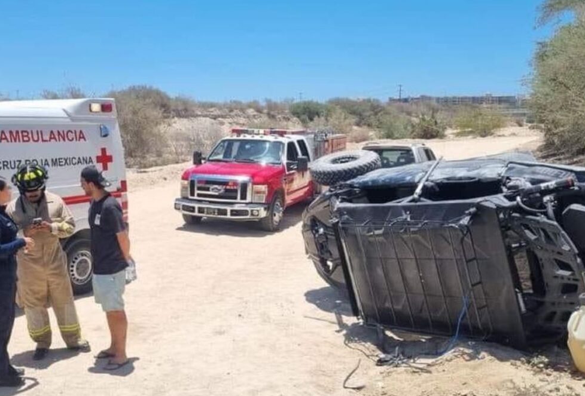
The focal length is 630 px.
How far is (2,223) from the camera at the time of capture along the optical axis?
5.11 meters

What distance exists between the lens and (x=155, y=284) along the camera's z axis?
887 cm

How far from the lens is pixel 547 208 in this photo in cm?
527

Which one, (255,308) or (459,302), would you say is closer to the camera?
(459,302)

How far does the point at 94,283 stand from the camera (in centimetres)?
562

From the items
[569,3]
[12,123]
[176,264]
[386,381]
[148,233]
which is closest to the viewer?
[386,381]

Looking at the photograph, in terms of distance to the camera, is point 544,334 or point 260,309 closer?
point 544,334

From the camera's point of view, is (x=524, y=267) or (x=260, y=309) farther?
(x=260, y=309)

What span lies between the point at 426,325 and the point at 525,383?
1315 mm

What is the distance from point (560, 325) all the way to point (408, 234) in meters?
1.44

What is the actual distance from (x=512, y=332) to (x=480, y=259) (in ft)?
2.27

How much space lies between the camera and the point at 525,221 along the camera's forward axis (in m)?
5.03

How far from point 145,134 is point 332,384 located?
966 inches

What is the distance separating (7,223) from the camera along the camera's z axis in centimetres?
517

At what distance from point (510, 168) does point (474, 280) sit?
4.77 feet

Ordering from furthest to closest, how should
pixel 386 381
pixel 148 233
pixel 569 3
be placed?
pixel 569 3, pixel 148 233, pixel 386 381

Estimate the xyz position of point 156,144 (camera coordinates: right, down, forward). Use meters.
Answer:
(-6.24, -2.47, 28.93)

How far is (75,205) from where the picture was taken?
7.88 metres

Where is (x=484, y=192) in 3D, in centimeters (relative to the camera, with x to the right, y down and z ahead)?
(190, -6, 621)

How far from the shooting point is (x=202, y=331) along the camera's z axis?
6780 millimetres

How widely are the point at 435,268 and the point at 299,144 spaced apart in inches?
368

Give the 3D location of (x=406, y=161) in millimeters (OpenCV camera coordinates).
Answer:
(2267, -726, 12526)

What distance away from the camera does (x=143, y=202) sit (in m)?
16.9
